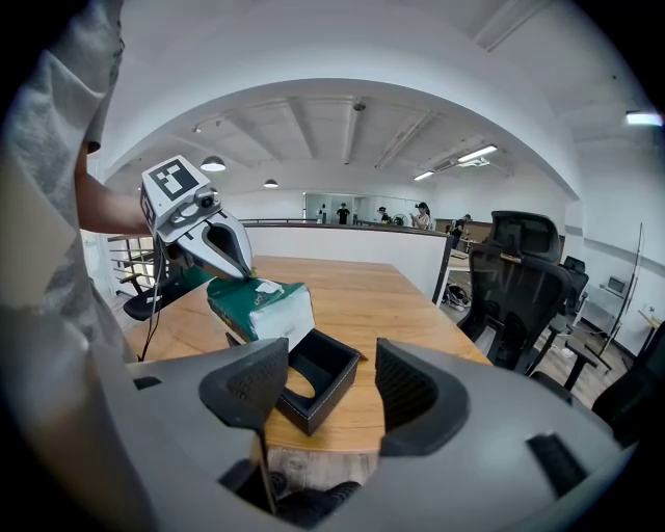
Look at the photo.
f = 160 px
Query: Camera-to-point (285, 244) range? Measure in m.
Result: About 1.12 meters.
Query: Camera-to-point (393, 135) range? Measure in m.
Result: About 3.51 meters.
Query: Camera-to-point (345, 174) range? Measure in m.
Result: About 5.33 meters.
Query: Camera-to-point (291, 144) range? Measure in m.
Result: About 4.33 meters.
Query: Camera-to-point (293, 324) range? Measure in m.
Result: About 0.18 meters.
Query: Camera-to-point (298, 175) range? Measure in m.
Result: About 5.34 meters.
